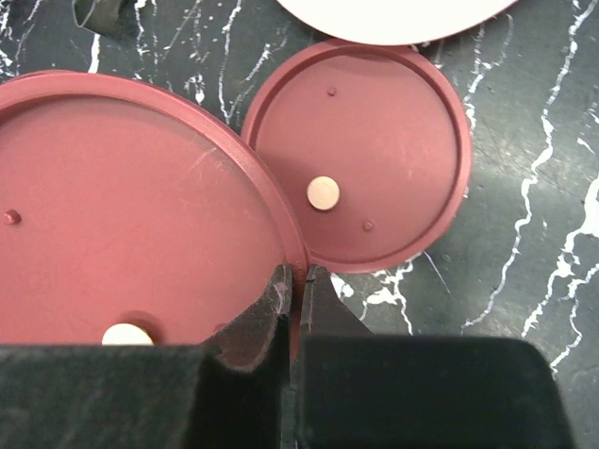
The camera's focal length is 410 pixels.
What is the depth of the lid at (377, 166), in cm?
25.0
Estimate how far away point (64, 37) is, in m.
0.31
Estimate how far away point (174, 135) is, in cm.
13.7
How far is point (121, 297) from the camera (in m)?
0.16
